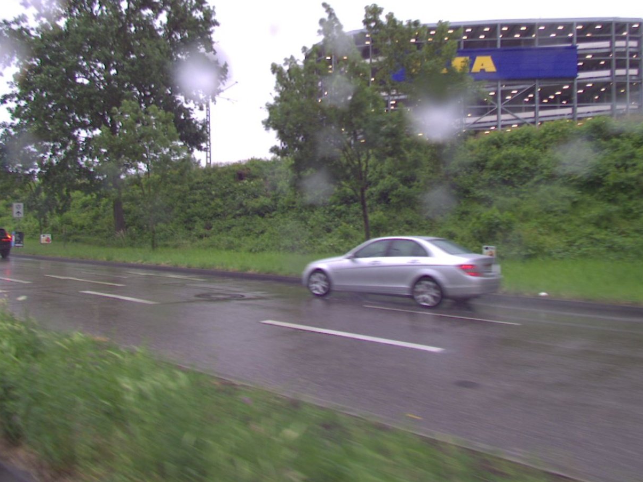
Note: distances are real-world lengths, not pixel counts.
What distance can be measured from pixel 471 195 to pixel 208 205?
1903 centimetres

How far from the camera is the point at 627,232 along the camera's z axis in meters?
19.1

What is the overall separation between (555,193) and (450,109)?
6345mm

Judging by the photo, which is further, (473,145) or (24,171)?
(24,171)

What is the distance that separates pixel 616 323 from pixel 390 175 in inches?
774

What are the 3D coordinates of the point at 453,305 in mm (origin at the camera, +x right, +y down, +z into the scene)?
(2495, 1174, 10298)

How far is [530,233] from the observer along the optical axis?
18495mm

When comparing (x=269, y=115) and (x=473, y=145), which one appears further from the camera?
(x=473, y=145)

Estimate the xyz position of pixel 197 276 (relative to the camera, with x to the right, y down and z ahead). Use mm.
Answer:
(-4478, 1230, 19108)

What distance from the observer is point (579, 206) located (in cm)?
2106

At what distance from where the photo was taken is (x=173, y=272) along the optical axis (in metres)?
20.2

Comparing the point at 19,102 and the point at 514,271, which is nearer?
the point at 514,271

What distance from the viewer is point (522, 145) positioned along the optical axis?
27008mm

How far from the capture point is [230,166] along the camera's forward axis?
43112 mm

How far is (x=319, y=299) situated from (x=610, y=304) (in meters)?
8.09

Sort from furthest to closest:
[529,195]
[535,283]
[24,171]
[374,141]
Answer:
[24,171], [529,195], [374,141], [535,283]

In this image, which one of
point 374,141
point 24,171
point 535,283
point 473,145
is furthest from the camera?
point 24,171

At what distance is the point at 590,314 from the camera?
11077 millimetres

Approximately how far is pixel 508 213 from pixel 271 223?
43.5 ft

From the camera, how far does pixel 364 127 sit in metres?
15.6

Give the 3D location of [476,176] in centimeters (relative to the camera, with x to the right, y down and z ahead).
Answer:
(755, -309, 2628)

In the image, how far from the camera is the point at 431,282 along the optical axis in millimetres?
10605

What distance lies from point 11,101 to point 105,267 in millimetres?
15036
